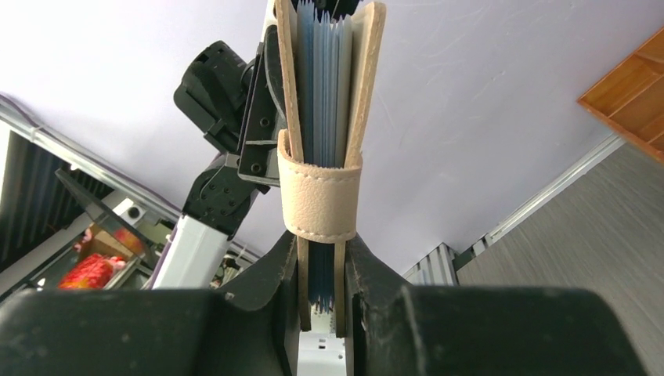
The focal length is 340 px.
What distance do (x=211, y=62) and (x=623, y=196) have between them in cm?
50.4

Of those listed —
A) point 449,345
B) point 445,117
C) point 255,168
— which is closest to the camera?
point 449,345

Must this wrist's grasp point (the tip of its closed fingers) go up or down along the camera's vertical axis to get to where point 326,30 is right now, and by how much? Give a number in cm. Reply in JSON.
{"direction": "up", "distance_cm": 6.3}

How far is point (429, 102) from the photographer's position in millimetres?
566

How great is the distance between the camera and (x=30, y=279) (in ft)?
11.227

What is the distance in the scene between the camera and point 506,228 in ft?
1.963

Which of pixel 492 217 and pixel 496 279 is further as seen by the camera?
pixel 492 217

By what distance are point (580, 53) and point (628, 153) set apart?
163 mm

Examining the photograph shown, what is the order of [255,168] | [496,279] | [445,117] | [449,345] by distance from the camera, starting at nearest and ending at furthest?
[449,345] → [255,168] → [496,279] → [445,117]

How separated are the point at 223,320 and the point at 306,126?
0.074 metres

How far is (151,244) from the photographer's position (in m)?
0.607

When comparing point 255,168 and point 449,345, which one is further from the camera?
point 255,168

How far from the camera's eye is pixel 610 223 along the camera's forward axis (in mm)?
418

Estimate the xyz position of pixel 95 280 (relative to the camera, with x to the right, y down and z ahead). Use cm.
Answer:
(-234.3, 88.3, 337.5)

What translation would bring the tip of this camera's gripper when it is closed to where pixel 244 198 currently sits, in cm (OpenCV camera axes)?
(-7.4, -1.2, 16.3)

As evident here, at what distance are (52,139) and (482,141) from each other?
830 millimetres

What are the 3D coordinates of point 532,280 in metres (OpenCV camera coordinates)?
(0.286, 0.124, 0.469)

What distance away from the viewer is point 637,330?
333mm

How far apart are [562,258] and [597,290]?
0.067 m

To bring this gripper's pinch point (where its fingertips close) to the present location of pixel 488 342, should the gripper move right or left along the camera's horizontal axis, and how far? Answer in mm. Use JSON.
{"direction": "right", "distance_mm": 18}

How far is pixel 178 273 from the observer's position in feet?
1.157

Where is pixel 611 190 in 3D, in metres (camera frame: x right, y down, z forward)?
(0.374, -0.002, 0.441)

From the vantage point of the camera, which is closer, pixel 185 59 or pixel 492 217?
pixel 185 59

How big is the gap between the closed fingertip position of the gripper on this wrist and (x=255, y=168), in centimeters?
9.1

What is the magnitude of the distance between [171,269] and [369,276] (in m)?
0.321

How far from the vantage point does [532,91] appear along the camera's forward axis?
0.534 meters

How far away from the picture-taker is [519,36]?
49.9cm
